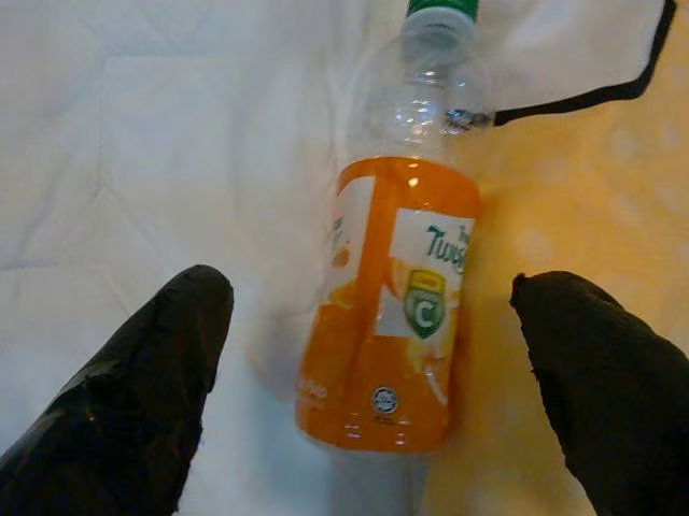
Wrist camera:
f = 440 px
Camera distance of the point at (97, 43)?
Looks like 18 centimetres.

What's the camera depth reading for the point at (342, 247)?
I'd say 14 centimetres.

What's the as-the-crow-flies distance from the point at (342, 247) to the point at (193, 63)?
11 centimetres

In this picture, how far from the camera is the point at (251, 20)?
I'd say 19 centimetres.

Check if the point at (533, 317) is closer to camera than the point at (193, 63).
Yes.

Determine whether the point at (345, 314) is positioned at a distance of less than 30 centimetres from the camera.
Yes.

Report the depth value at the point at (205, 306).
Maybe 9 centimetres.

